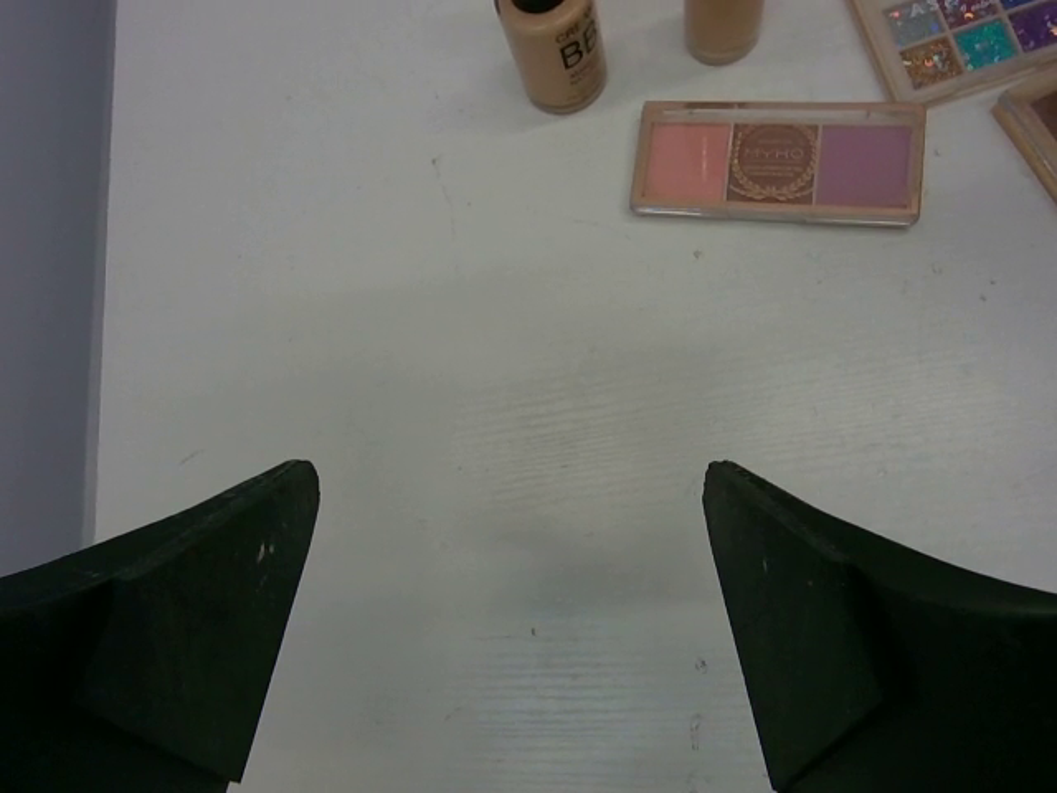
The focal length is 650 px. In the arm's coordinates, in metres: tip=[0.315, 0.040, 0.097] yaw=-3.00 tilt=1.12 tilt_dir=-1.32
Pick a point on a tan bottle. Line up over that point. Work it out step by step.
Tan bottle: at (555, 52)
Where the gripper would land: (580, 505)
Error right in the picture ≈ 0.002 m
Error up in the picture ≈ 0.164 m
Picture right, in the arm's axes = (cos(yaw), sin(yaw)) = (cos(-3.00), sin(-3.00)) = (-0.990, -0.141)
Picture up, in the arm's axes = (-sin(yaw), cos(yaw)) = (0.141, -0.990)
Move = error right * picture right + error up * picture up = 0.002 * (-0.990, -0.141) + 0.164 * (0.141, -0.990) = (0.021, -0.163) m
Target = tip + move = (0.315, 0.040) + (0.021, -0.163) = (0.336, -0.123) m
Distance to move = sqrt(0.021^2 + (-0.163)^2) = 0.164 m
Lined up already (within 0.02 m)? 0.164 >= 0.02, so no
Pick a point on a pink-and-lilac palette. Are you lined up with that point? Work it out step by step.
Pink-and-lilac palette: at (777, 164)
Where the gripper would land: (580, 505)
Error right in the picture ≈ 0.082 m
Error up in the picture ≈ 0.127 m
Picture right, in the arm's axes = (cos(yaw), sin(yaw)) = (cos(-3.00), sin(-3.00)) = (-0.990, -0.141)
Picture up, in the arm's axes = (-sin(yaw), cos(yaw)) = (0.141, -0.990)
Move = error right * picture right + error up * picture up = 0.082 * (-0.990, -0.141) + 0.127 * (0.141, -0.990) = (-0.063, -0.137) m
Target = tip + move = (0.315, 0.040) + (-0.063, -0.137) = (0.252, -0.097) m
Distance to move = sqrt((-0.063)^2 + (-0.137)^2) = 0.151 m
Lined up (within 0.02 m)? 0.151 >= 0.02, so no
